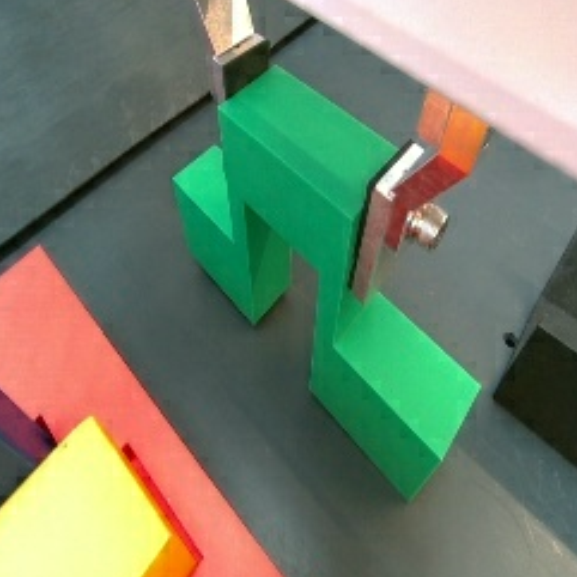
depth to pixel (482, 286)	0.224 metres
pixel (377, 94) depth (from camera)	0.325 metres
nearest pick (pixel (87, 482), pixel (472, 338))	Pixel (87, 482)
